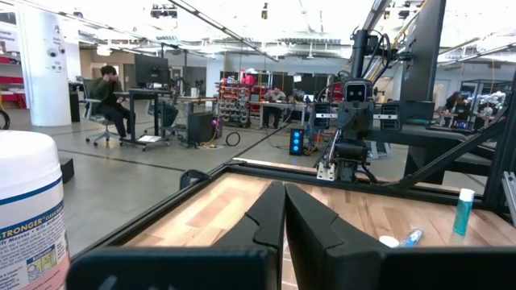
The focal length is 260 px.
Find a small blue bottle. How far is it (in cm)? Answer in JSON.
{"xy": [466, 196], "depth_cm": 48.2}
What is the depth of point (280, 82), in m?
4.69
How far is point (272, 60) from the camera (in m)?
4.92
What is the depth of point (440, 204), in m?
0.59
